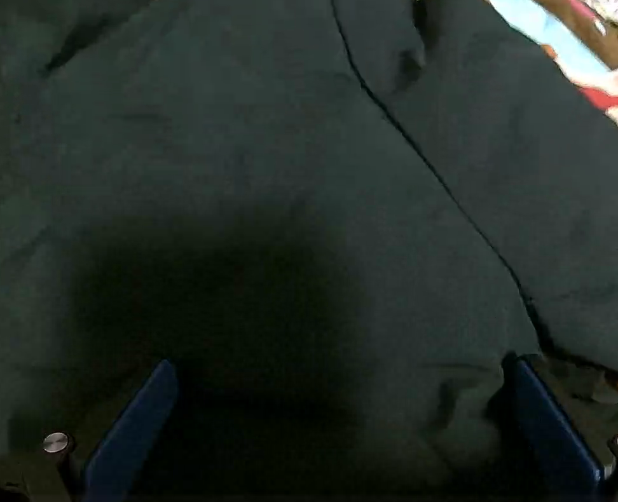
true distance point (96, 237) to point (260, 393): 7 centimeters
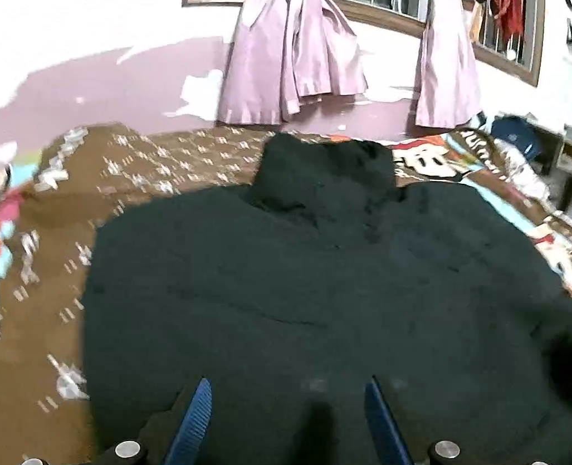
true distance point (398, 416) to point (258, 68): 108 centimeters
